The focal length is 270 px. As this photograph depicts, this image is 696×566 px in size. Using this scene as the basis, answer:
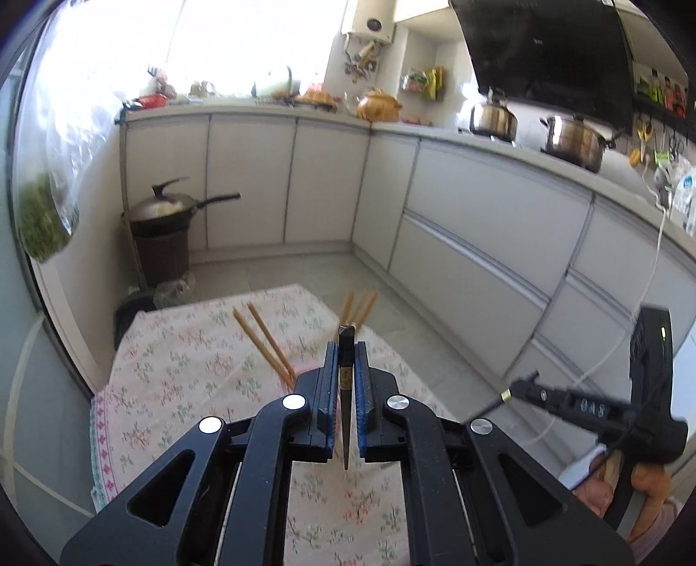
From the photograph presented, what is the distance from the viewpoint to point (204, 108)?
82.9 centimetres

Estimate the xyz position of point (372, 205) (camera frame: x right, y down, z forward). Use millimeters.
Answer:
(122, -407, 1343)

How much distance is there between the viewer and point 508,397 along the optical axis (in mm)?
195

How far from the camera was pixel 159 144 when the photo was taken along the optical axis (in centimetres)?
81.7

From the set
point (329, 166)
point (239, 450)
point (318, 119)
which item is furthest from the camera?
point (329, 166)

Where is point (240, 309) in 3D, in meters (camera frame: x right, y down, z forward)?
(-0.250, 0.058, 0.586)

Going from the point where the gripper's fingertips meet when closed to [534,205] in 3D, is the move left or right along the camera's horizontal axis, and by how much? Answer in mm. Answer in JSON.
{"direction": "right", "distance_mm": 533}

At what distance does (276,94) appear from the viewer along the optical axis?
1.25 m

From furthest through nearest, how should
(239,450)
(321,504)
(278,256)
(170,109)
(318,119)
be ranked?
(278,256) > (318,119) > (170,109) > (321,504) > (239,450)

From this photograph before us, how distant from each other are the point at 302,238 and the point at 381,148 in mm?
638

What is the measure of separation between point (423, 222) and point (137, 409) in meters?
1.09

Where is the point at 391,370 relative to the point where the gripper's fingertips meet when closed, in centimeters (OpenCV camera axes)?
(8.7, 14.0, 39.1)

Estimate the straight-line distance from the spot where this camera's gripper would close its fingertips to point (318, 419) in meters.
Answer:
0.06

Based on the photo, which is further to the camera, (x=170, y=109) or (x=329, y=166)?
(x=329, y=166)

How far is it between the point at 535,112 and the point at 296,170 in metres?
1.29

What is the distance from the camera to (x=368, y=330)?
2.064ft

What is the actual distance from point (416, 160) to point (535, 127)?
737 millimetres

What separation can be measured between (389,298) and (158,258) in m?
1.03

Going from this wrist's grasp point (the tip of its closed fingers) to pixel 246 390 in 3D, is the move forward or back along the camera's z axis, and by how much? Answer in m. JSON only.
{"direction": "forward", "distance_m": 0.288}

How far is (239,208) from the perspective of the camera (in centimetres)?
117.5

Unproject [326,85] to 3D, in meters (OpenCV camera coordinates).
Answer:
(-0.147, -1.352, 1.454)

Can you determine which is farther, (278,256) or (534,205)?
(278,256)

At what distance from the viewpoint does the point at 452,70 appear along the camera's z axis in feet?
4.07

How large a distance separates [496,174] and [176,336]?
97.4 centimetres

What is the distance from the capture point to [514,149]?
0.61 m

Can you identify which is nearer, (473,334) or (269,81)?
(473,334)

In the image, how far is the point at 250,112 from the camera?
94.2 centimetres
